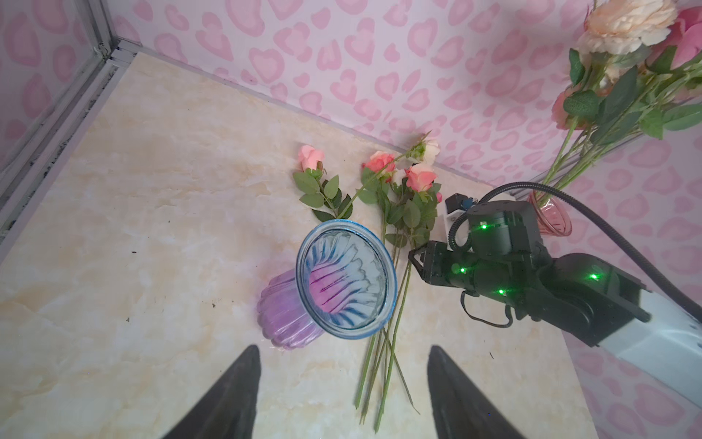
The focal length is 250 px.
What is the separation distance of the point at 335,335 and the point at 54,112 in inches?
22.59

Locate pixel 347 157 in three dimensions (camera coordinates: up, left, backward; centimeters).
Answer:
(14.1, -1.2, -59.6)

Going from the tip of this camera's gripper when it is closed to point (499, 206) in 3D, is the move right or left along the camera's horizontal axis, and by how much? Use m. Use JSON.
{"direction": "right", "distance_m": 0.201}

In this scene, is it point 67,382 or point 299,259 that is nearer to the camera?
point 299,259

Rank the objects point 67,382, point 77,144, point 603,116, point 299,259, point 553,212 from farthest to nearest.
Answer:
point 553,212 → point 77,144 → point 603,116 → point 67,382 → point 299,259

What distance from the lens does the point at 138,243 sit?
13.69 inches

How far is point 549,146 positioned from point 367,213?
2.014 ft

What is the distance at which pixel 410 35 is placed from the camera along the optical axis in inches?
19.05

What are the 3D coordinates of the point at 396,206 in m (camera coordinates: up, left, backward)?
(0.026, -0.126, -0.565)

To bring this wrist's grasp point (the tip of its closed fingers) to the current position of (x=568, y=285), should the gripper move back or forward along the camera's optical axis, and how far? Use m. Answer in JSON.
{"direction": "forward", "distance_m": 0.165}

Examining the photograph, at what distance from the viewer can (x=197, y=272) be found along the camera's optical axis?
364mm

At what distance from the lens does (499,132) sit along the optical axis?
681mm

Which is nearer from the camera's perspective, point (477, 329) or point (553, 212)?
point (553, 212)

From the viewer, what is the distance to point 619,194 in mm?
669

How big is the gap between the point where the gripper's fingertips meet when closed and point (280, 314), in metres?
0.23

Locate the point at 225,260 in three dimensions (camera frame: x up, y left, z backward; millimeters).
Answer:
(-61, 183, -387)

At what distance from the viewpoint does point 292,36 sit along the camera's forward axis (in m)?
0.48

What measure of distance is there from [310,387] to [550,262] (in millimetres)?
357

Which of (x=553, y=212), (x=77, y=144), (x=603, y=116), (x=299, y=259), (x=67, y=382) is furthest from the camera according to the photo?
(x=553, y=212)

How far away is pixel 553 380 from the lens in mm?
585

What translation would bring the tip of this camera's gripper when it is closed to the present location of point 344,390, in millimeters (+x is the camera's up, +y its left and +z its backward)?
(-200, -6, -290)

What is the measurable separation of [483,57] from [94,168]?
727 millimetres

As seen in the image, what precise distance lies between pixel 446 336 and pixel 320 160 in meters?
0.43

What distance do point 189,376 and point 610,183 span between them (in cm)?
105.9

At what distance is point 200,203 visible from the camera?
0.41 metres

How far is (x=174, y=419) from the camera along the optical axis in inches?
11.49

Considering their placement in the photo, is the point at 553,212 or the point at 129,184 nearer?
the point at 129,184
